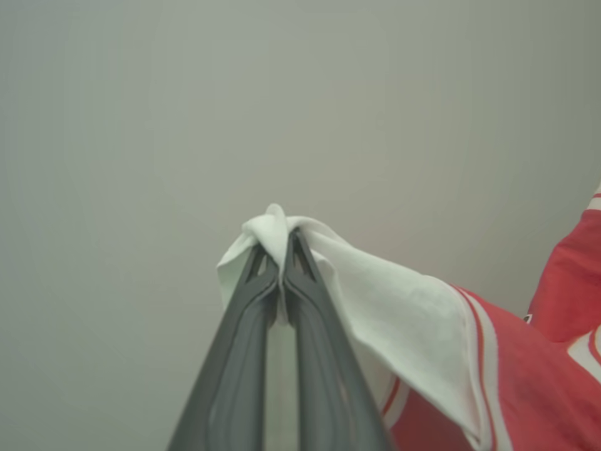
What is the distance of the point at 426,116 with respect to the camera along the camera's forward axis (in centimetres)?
37.1

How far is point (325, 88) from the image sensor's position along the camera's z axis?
343mm

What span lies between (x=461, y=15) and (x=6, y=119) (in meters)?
0.515

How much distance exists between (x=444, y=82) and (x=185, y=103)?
0.301 m

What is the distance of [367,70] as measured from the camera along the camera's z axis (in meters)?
0.350

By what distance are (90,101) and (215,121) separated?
0.130m

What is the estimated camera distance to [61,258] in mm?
284

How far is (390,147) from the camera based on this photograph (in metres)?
0.366

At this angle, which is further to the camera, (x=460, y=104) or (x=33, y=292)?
(x=460, y=104)

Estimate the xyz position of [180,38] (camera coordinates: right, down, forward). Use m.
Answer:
(-0.126, -0.199, 0.301)

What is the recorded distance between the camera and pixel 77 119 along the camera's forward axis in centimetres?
28.4

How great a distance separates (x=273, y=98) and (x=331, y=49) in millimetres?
87

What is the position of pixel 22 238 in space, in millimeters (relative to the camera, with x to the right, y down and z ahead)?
(-275, 13, 269)

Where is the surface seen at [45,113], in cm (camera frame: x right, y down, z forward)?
(-25.6, -11.3, 27.1)

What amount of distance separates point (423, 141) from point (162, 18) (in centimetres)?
32.2

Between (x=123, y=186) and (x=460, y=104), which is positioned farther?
(x=460, y=104)

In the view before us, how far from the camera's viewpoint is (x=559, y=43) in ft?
1.282

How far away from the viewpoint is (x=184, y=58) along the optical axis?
30.5 cm

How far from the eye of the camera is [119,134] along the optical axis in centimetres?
29.8

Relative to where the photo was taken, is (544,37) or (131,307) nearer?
(131,307)

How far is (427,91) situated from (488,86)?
81 mm
